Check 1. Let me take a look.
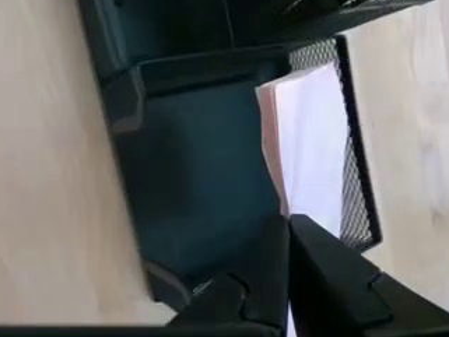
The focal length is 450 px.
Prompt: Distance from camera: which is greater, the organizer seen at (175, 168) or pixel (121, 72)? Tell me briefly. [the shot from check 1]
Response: It's the organizer seen at (175, 168).

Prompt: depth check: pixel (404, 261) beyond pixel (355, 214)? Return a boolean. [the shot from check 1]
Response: true

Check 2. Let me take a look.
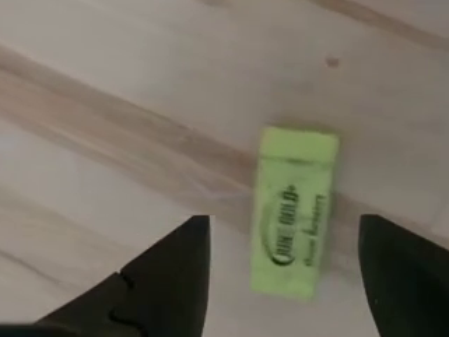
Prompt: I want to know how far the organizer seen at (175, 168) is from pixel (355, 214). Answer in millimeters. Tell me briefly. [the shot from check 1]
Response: Somewhere around 91 mm.

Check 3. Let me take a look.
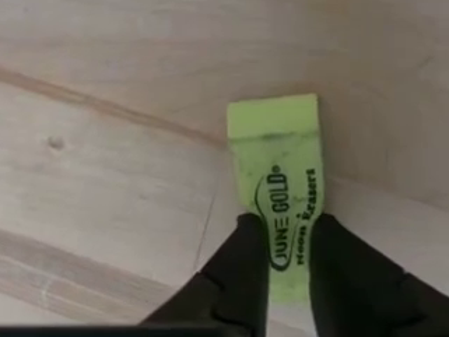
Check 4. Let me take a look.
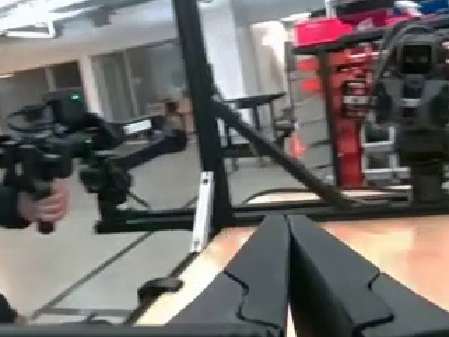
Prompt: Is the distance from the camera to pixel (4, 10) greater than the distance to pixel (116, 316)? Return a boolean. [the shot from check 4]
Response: true

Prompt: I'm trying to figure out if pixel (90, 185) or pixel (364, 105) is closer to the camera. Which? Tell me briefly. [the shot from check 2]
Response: Going with pixel (364, 105).

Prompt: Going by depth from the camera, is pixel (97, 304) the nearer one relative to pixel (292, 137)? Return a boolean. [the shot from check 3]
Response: false

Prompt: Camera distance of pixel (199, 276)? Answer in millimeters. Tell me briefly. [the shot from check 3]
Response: Looks like 73 mm.

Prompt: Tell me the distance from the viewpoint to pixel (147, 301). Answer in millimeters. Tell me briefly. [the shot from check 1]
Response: It's 214 mm away.

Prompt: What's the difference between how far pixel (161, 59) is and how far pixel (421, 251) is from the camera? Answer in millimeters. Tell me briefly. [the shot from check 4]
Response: The gap is 4813 mm.

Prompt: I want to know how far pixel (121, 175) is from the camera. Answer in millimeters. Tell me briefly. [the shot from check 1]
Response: Close to 203 mm.

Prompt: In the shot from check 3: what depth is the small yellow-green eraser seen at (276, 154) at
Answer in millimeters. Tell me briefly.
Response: It's about 90 mm away.

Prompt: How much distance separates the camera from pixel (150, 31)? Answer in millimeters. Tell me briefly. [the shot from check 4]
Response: About 5369 mm from the camera.

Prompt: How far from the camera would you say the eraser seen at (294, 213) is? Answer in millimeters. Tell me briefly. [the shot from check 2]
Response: Its depth is about 124 mm.

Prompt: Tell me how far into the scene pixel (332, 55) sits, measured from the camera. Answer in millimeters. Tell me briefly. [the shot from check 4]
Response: Somewhere near 2573 mm.

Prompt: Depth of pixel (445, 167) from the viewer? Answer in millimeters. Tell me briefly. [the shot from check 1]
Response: Depth: 327 mm.

